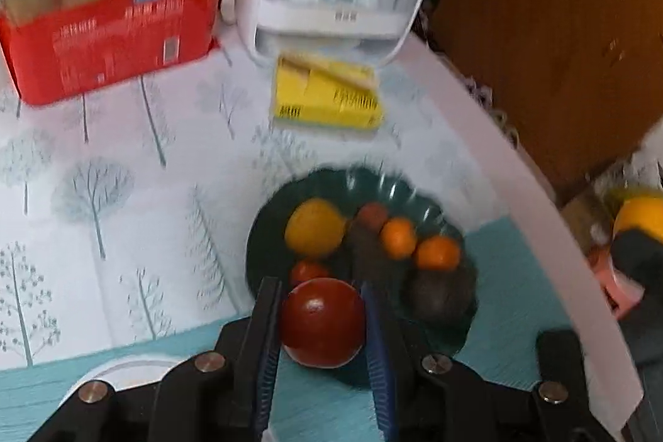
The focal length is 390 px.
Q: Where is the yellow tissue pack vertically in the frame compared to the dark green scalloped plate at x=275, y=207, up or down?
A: up
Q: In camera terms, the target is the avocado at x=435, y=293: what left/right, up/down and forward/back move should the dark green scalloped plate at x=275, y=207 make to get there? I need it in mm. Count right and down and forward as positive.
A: [147, 76, -52]
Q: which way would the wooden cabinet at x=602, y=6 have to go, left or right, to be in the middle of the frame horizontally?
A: left
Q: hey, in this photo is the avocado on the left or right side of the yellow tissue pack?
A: right
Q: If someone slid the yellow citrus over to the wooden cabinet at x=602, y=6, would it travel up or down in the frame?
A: up
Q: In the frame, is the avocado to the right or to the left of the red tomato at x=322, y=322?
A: right
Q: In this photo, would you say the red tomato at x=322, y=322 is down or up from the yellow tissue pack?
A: down
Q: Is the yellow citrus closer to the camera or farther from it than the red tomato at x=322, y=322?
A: farther
